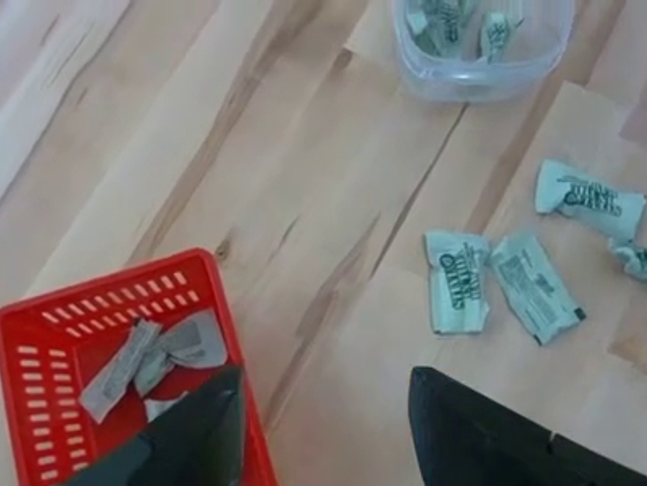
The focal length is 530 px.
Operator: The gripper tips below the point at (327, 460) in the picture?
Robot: No.
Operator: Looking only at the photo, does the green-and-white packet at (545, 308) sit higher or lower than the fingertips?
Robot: In the photo, the green-and-white packet at (545, 308) appears higher than the fingertips.
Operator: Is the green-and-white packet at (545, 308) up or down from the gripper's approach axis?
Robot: To aim directly at the green-and-white packet at (545, 308), the end effector must shift, in its own frame, down.
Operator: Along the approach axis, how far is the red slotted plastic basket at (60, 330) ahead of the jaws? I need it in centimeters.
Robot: 16.5cm along the approach axis.
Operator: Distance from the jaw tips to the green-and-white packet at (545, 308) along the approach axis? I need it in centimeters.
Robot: It's 17.4cm.
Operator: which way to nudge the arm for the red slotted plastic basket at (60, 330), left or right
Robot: For the red slotted plastic basket at (60, 330), it's left.
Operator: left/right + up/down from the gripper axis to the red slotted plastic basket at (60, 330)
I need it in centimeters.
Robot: Aligning the claw with the red slotted plastic basket at (60, 330) in the gripper's own frame takes 13.0cm left and 5.9cm down.
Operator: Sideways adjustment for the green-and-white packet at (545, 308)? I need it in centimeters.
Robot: Roughly 13.5cm right.
